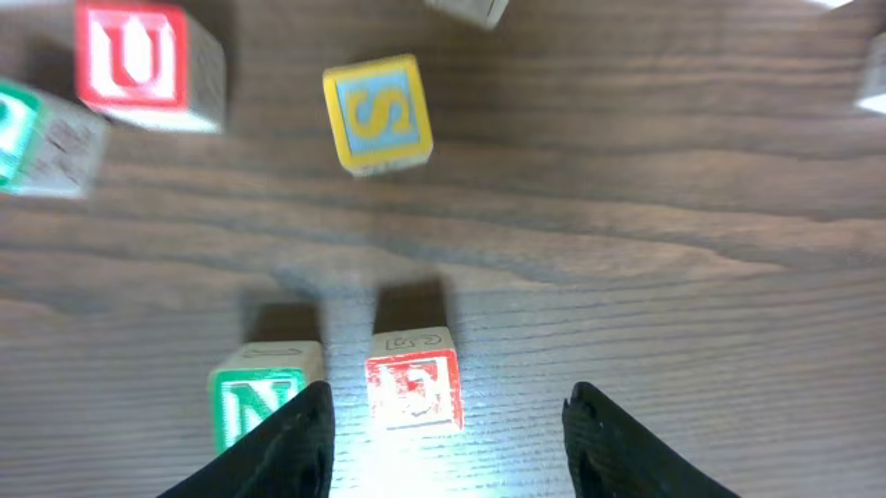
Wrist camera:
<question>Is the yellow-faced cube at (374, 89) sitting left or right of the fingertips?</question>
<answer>left</answer>
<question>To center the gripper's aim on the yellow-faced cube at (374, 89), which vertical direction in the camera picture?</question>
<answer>up</answer>
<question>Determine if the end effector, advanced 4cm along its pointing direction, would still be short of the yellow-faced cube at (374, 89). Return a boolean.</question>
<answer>true</answer>
